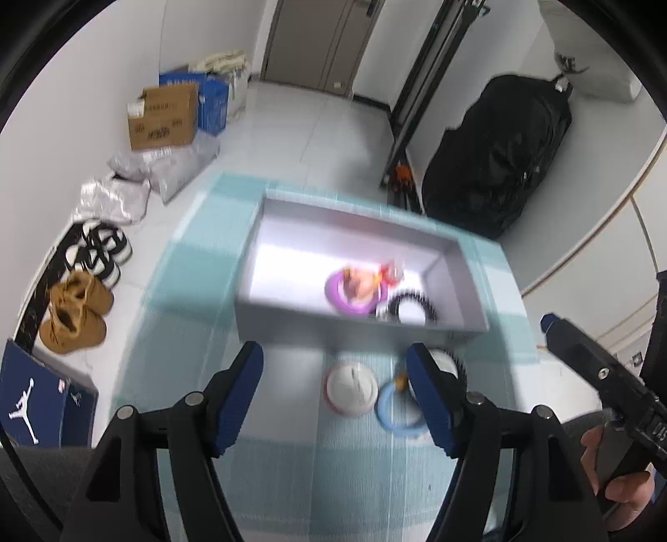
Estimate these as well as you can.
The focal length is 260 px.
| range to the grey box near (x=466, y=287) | 20.3 centimeters |
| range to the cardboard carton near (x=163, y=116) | 61.4 centimeters |
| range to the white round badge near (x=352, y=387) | 18.2 centimeters |
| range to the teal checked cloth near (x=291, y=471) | 13.6 centimeters |
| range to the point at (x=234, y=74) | 87.0 centimeters |
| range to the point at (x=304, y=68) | 167.5 centimeters |
